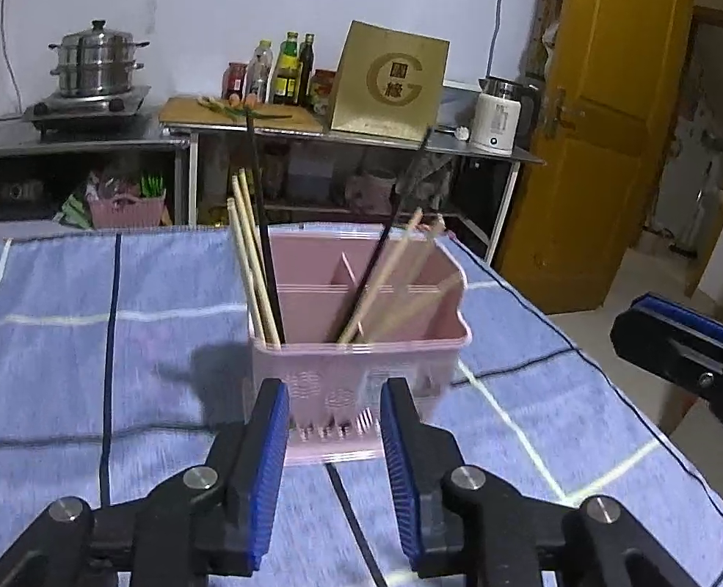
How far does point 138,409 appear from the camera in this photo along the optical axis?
0.319m

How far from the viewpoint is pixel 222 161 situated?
1399 mm

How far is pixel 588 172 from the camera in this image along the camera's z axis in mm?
1584

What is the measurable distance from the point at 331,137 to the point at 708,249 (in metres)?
2.834

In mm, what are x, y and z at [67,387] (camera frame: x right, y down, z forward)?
(-244, 82, 314)

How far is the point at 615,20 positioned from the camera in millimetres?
1252

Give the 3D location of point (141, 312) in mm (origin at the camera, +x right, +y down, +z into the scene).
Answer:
(-224, 21, 422)

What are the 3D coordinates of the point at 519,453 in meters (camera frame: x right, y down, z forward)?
(0.135, 0.137, 0.352)

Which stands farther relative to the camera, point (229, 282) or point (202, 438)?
point (229, 282)

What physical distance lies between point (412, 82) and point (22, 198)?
1.187m

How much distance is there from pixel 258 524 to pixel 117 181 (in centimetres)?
124.3

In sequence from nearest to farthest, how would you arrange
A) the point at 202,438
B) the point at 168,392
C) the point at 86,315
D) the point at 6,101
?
the point at 202,438 < the point at 168,392 < the point at 86,315 < the point at 6,101

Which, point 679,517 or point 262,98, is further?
point 262,98

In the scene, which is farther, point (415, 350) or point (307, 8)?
point (307, 8)

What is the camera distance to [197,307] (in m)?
0.448

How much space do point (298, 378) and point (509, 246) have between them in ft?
4.909

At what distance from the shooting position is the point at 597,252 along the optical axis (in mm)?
1871

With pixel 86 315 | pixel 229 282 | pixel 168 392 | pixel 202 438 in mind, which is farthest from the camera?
pixel 229 282

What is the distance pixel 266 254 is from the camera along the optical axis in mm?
275

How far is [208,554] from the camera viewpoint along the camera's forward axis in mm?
65

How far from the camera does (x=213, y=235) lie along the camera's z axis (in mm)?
560

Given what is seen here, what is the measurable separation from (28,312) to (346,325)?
1.109 ft

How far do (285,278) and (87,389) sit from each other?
0.637 ft
